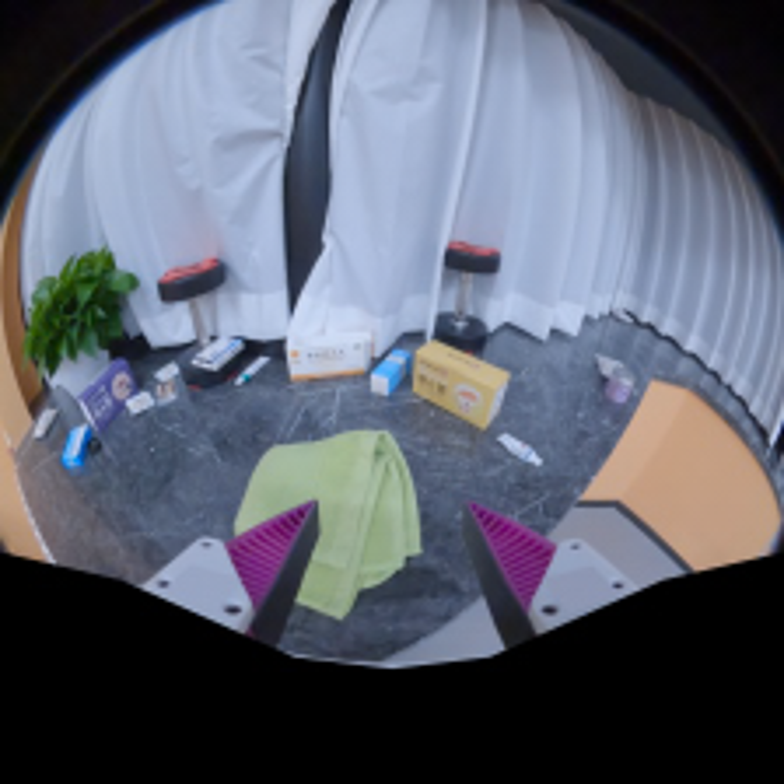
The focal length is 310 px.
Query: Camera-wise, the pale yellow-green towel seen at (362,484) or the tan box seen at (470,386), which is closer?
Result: pale yellow-green towel
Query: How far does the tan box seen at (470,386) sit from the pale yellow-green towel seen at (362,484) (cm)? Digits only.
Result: 27.2
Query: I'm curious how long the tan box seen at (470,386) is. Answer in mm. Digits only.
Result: 170
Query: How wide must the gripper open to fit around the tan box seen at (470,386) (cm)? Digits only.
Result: 11.1
